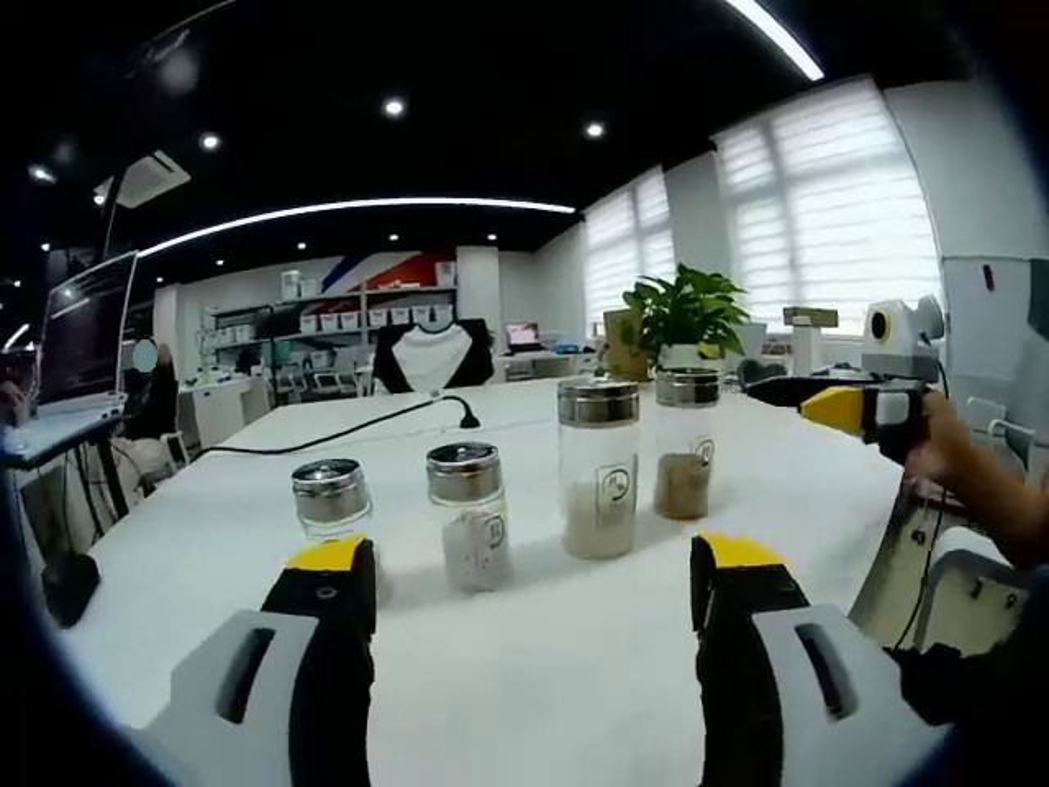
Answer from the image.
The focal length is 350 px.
Query: Where is the potted plant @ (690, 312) located with respect to the camera? Answer as x, y, z in metres, with axes x right, y down, z forward.
Result: 0.422, -0.212, 0.854
